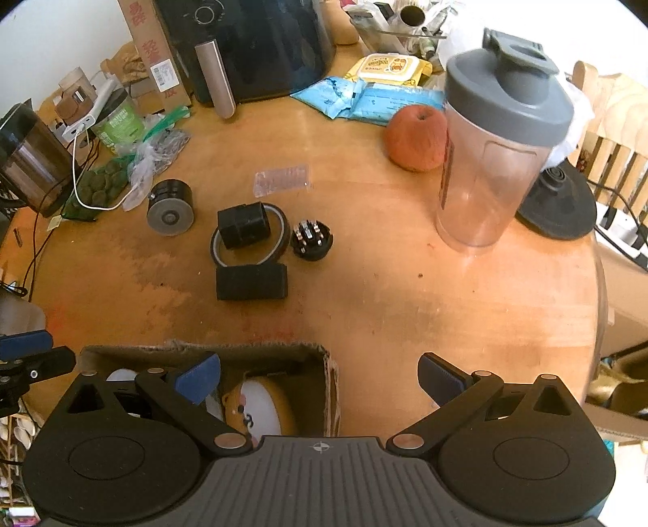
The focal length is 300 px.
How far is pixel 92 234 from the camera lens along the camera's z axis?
1.292 ft

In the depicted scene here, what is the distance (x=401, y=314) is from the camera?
10.31 inches

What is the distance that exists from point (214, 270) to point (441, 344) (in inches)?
9.47

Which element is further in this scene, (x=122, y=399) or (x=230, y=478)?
(x=122, y=399)

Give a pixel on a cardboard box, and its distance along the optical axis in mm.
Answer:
(243,352), 206 mm

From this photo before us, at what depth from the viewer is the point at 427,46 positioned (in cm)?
35.7

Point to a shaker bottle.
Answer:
[494, 150]

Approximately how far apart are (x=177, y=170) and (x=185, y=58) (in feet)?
0.684

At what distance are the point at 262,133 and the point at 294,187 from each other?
0.141m

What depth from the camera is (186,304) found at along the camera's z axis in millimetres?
305

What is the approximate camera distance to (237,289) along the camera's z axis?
27.9 centimetres

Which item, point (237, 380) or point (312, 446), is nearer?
point (312, 446)

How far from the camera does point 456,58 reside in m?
0.147

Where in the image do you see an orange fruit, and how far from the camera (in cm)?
(415,140), 28.2 cm

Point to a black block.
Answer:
(252, 281)

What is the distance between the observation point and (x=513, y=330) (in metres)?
0.235

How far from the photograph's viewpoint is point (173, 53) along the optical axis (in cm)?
37.7

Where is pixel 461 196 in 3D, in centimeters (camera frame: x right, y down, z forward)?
(11.3, -6.8, 21.7)

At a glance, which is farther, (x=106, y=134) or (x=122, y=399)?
(x=106, y=134)

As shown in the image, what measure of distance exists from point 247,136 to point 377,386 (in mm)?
386

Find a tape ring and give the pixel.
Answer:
(284,223)

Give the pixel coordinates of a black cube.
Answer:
(243, 225)

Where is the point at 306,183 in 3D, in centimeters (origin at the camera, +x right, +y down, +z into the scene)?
(-1.5, -11.3, 33.7)
